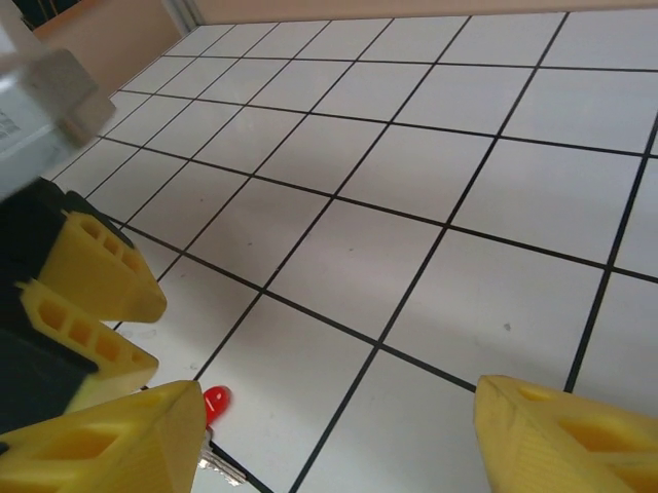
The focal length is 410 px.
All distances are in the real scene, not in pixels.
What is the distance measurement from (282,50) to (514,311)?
47.9cm

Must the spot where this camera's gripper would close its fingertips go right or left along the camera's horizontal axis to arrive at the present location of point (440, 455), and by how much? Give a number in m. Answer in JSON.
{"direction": "right", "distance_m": 0.054}

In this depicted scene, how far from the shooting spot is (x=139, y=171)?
1.539 ft

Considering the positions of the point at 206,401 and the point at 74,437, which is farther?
the point at 206,401

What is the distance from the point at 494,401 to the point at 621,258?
0.681 ft

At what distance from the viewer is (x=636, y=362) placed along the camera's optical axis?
7.91 inches

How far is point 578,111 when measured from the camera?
1.043 ft

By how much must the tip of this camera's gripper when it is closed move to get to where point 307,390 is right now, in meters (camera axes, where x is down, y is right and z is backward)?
(0.050, -0.015, -0.151)

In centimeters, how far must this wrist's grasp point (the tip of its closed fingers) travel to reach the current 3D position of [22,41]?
12.5

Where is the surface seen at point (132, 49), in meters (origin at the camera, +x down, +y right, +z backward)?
(-0.359, -0.351, -0.719)

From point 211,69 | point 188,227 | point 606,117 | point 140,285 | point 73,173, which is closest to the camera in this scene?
point 140,285

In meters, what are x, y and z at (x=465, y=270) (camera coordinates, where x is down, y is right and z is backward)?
(0.013, 0.088, -0.262)

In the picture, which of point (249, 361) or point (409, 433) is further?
point (249, 361)

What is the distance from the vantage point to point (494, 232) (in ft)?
0.896

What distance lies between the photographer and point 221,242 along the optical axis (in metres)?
0.349

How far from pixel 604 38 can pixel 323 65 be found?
289mm

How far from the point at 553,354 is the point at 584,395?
0.024m

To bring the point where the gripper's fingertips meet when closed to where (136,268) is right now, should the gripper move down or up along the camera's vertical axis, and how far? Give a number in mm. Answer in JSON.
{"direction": "up", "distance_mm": 26}

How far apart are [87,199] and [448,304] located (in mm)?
422

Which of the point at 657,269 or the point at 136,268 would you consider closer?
the point at 136,268

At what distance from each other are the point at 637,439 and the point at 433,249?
219 mm

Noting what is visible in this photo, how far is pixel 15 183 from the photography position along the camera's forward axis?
116mm

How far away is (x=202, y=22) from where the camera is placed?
76.9 centimetres

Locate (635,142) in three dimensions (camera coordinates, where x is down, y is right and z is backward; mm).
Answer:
(-77, 216, -283)

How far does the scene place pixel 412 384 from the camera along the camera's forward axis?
227 millimetres

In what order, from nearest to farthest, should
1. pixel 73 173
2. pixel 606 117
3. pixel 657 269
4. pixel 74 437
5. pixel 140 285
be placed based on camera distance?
pixel 74 437
pixel 140 285
pixel 657 269
pixel 606 117
pixel 73 173

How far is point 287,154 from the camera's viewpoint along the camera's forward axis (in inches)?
15.76
